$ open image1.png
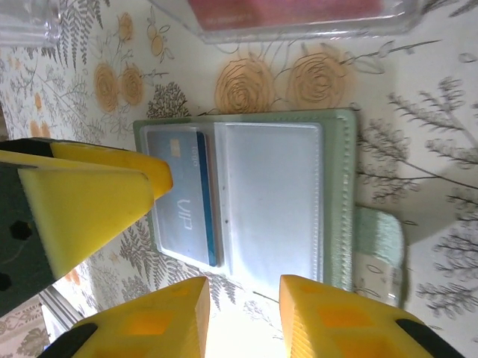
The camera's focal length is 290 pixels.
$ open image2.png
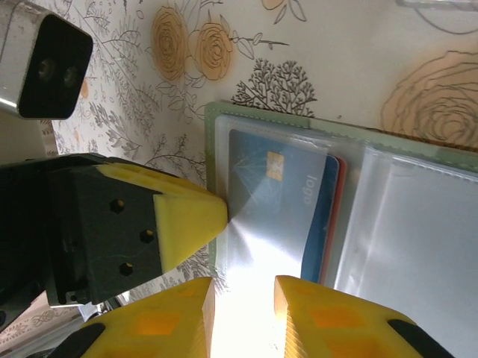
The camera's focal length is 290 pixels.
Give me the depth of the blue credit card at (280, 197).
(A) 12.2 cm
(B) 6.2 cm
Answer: (A)
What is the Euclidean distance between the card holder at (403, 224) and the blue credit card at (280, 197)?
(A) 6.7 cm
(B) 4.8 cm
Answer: (B)
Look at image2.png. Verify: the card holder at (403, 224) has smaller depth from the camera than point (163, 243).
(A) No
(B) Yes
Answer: (B)
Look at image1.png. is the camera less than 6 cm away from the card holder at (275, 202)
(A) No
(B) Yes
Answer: (A)
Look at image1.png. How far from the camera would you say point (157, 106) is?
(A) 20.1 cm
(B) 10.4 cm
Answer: (A)
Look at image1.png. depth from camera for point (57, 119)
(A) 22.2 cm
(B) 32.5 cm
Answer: (B)
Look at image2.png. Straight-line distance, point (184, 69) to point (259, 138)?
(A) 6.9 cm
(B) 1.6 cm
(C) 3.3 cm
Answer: (A)
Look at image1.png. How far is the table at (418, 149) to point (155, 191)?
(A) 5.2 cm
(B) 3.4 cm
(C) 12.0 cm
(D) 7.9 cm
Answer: (C)
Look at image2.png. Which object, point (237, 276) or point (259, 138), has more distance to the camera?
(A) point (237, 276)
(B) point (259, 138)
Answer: (A)
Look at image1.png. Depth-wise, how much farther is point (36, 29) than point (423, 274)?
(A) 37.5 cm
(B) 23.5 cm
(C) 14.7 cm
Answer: (C)
